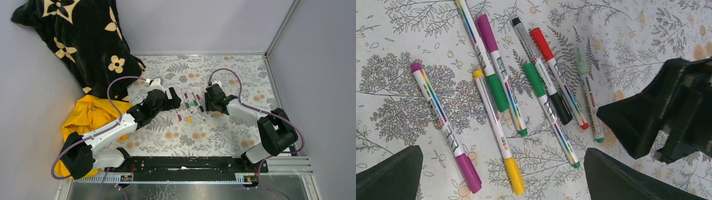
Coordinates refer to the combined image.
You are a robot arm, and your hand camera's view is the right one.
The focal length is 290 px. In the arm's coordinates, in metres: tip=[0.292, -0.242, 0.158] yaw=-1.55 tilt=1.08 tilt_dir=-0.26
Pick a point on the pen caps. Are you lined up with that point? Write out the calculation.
Pen caps: at (497, 92)
Going straight down, the gripper lands at: (434, 155)
Gap right in the picture: about 0.062 m
Gap up in the picture: about 0.069 m
Picture right, in the arm's axes = (cos(yaw), sin(yaw)) = (cos(-1.55), sin(-1.55)) = (0.021, -1.000)
Picture up, in the arm's axes = (-sin(yaw), cos(yaw)) = (1.000, 0.021)
Move = gap right * picture right + gap up * picture up = 0.062 * (0.021, -1.000) + 0.069 * (1.000, 0.021) = (0.070, -0.061) m
Goal = tip + move = (0.292, -0.242) + (0.070, -0.061) = (0.362, -0.303) m
Distance to move = sqrt(0.070^2 + (-0.061)^2) = 0.093 m
Lined up (within 0.02 m)? 0.093 >= 0.02, so no
